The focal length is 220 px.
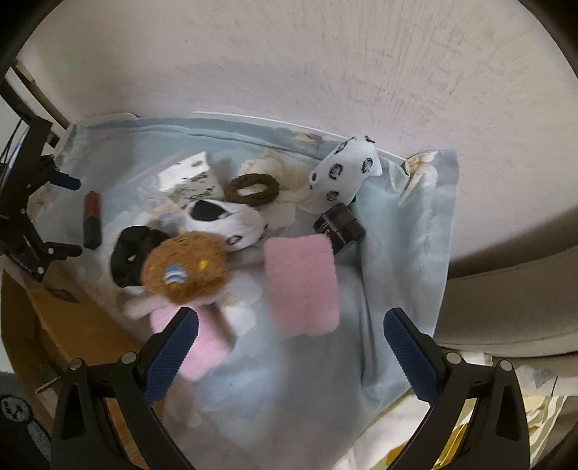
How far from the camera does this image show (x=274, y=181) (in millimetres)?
166

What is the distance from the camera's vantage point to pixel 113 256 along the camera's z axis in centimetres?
11.9

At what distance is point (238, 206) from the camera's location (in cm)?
13.7

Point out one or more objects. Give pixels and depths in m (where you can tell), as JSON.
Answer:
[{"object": "brown plush ball", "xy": [184, 268], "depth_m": 0.104}, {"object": "black scrunchie", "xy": [134, 257], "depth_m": 0.121}, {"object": "beige cushion", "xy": [513, 289]}, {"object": "brown hair ring", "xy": [253, 190]}, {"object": "small black jar", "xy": [340, 228], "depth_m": 0.134}, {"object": "tube", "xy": [92, 219]}]

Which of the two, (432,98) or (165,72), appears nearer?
(432,98)

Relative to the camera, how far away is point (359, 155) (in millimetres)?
124

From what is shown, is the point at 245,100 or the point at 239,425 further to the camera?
the point at 245,100

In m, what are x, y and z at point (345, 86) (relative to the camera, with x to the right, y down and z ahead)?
(0.041, -0.113, 0.127)

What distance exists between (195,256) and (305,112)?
141 millimetres

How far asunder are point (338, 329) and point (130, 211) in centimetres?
22.1

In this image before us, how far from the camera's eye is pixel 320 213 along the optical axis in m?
0.169

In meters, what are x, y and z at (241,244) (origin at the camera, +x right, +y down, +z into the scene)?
(-0.030, 0.000, 0.139)

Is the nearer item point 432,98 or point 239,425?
point 432,98

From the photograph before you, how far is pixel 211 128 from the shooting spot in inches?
7.82

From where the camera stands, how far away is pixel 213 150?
7.57 inches

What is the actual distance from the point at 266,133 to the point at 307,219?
0.301 ft

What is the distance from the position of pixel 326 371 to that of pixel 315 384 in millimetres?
13

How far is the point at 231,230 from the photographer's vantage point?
13.0 cm
